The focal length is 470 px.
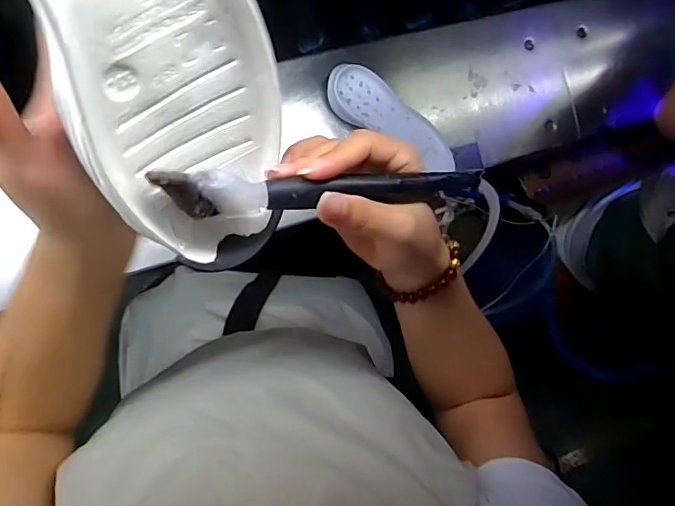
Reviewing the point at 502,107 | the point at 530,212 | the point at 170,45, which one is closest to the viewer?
the point at 170,45

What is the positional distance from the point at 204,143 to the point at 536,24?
0.69m

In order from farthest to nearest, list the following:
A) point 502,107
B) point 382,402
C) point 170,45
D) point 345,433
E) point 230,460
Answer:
point 502,107, point 382,402, point 345,433, point 230,460, point 170,45

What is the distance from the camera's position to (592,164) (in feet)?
2.77

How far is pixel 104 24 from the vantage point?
0.17m

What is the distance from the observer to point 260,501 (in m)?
0.21

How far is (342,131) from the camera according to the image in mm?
658

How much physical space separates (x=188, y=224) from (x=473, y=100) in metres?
0.60

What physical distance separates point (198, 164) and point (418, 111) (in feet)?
1.78

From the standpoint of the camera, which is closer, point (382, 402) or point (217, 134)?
point (217, 134)

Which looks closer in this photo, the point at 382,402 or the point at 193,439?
the point at 193,439

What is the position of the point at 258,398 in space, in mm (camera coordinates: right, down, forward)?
(-47, 86, 277)

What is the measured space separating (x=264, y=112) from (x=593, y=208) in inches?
31.61

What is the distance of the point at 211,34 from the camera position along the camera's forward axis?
0.20 meters

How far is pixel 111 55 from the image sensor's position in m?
0.18

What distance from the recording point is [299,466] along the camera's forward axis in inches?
8.95

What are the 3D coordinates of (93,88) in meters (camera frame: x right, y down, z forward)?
(-0.092, -0.062, 0.176)

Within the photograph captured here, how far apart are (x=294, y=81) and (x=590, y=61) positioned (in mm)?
503

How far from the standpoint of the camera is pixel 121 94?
0.19 metres

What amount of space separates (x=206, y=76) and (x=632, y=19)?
0.84m

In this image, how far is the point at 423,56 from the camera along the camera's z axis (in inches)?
26.56

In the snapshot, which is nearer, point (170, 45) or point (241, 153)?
point (170, 45)

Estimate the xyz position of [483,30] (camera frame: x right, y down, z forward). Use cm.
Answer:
(21.8, -33.1, 69.6)
